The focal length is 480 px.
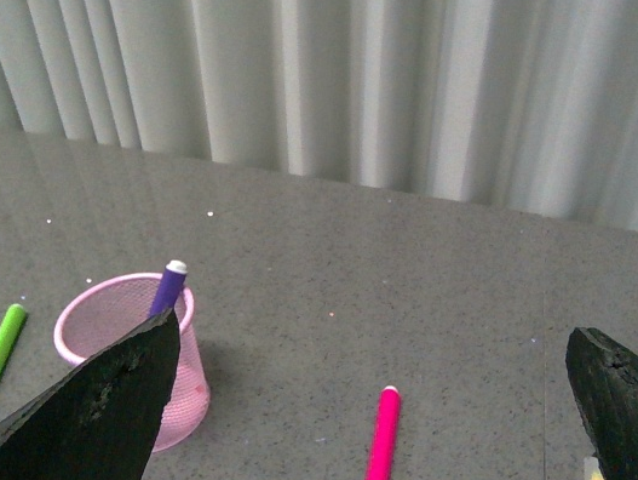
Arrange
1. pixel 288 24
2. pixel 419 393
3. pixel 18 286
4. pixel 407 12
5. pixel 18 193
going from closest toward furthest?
pixel 419 393, pixel 18 286, pixel 407 12, pixel 288 24, pixel 18 193

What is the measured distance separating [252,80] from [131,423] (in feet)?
2.223

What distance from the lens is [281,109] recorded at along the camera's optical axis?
2.400 ft

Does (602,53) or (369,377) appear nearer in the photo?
(369,377)

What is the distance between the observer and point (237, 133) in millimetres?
743

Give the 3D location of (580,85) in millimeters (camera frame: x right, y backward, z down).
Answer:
(307, -547, -181)

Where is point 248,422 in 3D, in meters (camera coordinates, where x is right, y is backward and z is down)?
(-0.053, -0.371, 0.138)

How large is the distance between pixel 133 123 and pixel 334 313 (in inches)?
21.08

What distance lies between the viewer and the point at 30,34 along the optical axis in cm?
78.9

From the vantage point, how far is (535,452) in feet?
1.125

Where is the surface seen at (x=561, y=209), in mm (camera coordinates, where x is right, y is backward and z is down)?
(322, -626, -41)

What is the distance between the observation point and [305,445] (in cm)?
35.3

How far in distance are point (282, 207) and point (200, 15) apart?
0.281m

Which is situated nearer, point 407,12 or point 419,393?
point 419,393

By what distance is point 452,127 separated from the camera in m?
0.623

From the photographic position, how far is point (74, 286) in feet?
1.689

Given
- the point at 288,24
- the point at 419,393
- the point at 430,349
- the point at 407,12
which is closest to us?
the point at 419,393

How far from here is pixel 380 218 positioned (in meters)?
0.617

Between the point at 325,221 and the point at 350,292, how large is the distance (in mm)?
144

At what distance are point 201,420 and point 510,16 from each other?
53.1cm

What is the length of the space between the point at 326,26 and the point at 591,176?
0.397m

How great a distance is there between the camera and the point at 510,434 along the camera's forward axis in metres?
0.356

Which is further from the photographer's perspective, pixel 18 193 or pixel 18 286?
pixel 18 193
